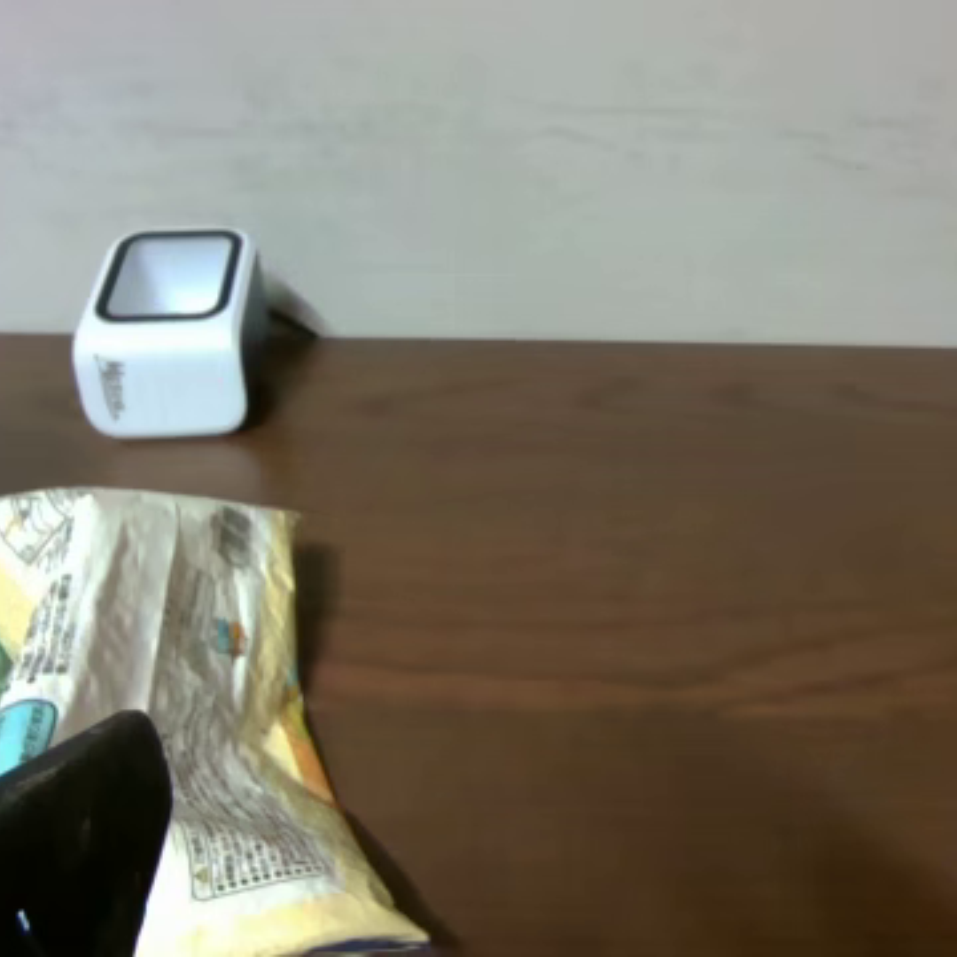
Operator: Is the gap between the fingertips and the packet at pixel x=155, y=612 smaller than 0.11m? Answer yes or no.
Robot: No
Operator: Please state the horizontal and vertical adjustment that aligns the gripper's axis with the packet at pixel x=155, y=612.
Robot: Left 0.137m, down 0.079m
